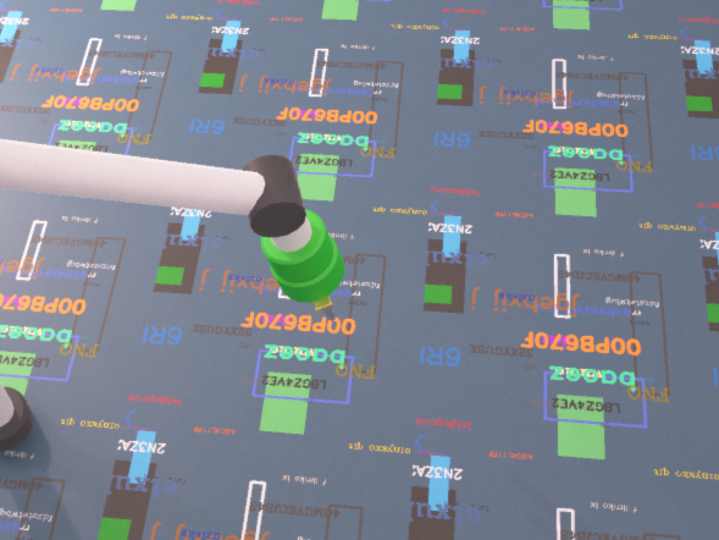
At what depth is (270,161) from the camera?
1104 millimetres

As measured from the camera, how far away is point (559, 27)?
171.8cm

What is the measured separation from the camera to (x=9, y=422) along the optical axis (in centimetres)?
131.1

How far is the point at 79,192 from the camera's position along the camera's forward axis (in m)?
1.004

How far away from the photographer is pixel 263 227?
43.39 inches

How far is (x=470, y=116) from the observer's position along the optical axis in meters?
1.619

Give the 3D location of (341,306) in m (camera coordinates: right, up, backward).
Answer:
(-0.024, -0.047, -1.440)

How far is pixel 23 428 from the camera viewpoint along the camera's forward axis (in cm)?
131.9

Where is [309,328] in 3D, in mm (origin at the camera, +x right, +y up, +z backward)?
(-64, -74, -1422)

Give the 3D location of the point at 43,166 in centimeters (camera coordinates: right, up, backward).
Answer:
(-28.1, 9.2, -97.6)

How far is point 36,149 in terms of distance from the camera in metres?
0.979

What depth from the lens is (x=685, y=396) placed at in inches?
53.69
